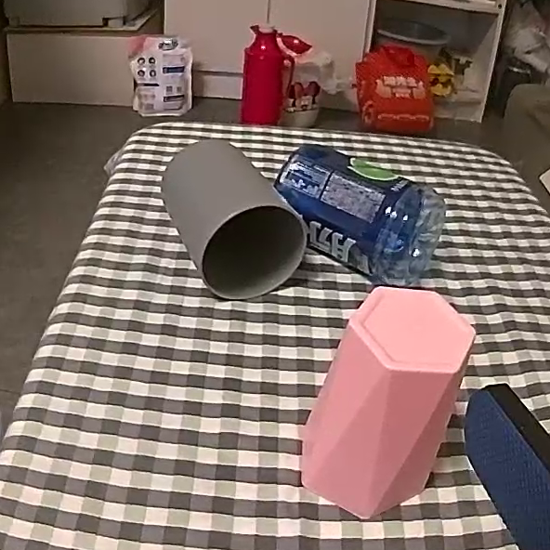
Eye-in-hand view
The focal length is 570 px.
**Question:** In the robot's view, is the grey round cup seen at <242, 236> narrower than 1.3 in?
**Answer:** no

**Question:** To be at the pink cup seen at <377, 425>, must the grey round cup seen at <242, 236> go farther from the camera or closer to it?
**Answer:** closer

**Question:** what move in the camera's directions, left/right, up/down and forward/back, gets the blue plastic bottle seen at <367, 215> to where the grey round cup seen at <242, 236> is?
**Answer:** left by 3.1 in, down by 0.6 in and forward by 1.7 in

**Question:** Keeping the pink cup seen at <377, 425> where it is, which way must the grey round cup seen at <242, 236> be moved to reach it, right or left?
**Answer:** right

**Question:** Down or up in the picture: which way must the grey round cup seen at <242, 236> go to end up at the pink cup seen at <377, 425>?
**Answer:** down

